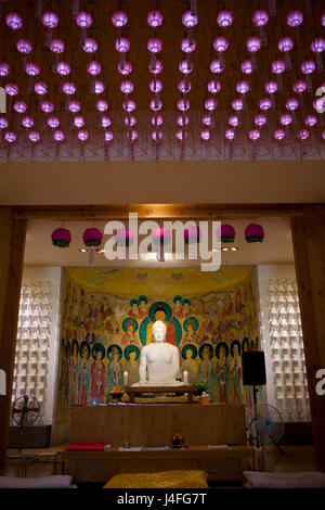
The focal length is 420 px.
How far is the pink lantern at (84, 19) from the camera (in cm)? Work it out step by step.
Edge pixels: (83, 11), (83, 29)
True size ≈ 15.5 cm
Size in pixels = 29 - 11 = 18 px
Distance = focal length * true size / size in pixels = 420 * 15.5 / 18 = 361.7 cm
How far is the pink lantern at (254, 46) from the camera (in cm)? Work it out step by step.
Edge pixels: (253, 37), (253, 53)
True size ≈ 15.6 cm
Size in pixels = 53 - 37 = 16 px
Distance = focal length * true size / size in pixels = 420 * 15.6 / 16 = 409.5 cm
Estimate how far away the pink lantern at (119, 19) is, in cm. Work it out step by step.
Edge pixels: (119, 11), (119, 28)
True size ≈ 15.1 cm
Size in pixels = 28 - 11 = 17 px
Distance = focal length * true size / size in pixels = 420 * 15.1 / 17 = 373.1 cm
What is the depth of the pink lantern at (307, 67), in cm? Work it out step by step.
Edge pixels: (300, 67), (315, 67)
True size ≈ 15.5 cm
Size in pixels = 315 - 300 = 15 px
Distance = focal length * true size / size in pixels = 420 * 15.5 / 15 = 434.0 cm
